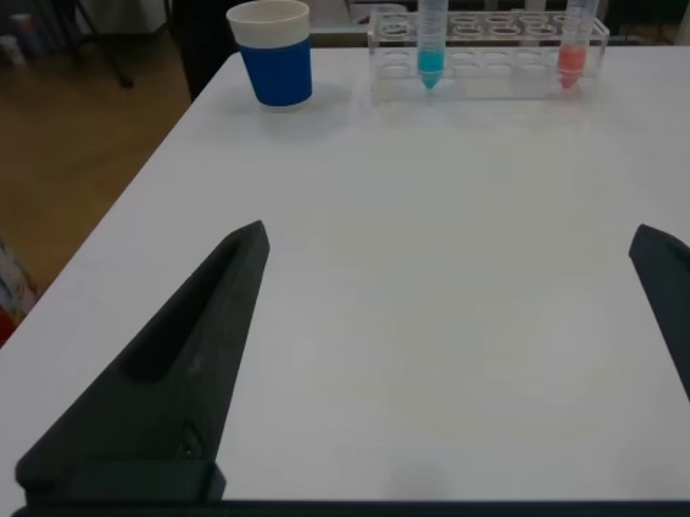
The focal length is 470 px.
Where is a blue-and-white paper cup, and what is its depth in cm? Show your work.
Pixel: (272, 72)
Endpoints: (242, 56), (310, 53)
Size in pixels = √((310 - 242)² + (56 - 53)²) = 68 px
Actual size ≈ 6.4 cm
Depth = focal length · actual size / size in pixels = 470 · 6.4 / 68 = 44.2 cm
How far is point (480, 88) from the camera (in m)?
0.51
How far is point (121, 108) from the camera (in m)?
2.10
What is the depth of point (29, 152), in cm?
183.1
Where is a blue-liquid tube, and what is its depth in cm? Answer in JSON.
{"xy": [429, 20], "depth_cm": 45.0}
